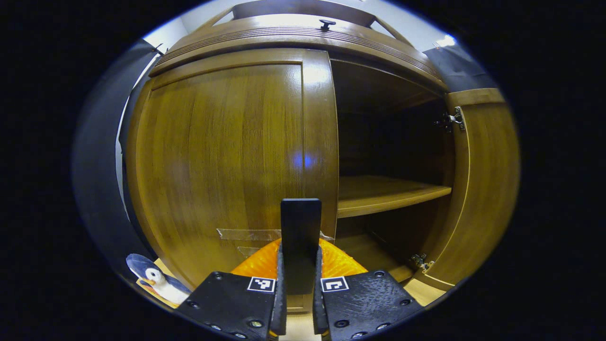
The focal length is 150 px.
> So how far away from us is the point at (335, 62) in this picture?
Close to 5.4 in.
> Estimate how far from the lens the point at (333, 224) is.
I'd say 5.4 in.
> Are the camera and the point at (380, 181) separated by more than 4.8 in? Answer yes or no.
Yes
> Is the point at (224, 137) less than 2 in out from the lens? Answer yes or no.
No
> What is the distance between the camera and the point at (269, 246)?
It's roughly 4.6 in from the lens.
